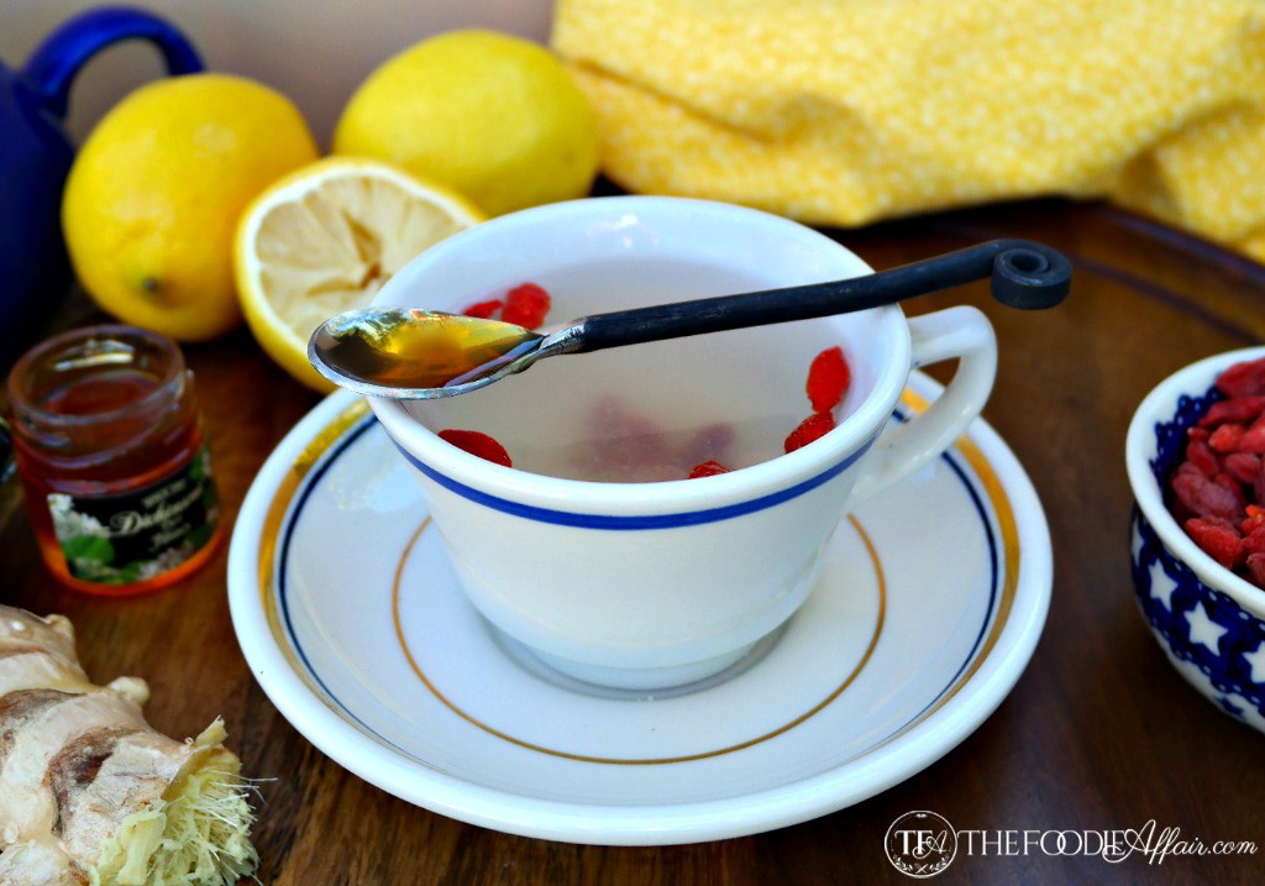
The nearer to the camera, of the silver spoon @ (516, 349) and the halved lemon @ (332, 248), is the silver spoon.
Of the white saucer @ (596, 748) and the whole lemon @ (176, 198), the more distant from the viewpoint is the whole lemon.
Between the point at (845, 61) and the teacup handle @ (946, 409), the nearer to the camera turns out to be the teacup handle @ (946, 409).
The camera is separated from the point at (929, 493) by 35.2 cm.
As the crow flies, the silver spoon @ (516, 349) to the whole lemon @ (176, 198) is 13.7 cm.
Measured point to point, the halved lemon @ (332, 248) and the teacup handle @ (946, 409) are 16.7 cm apart.
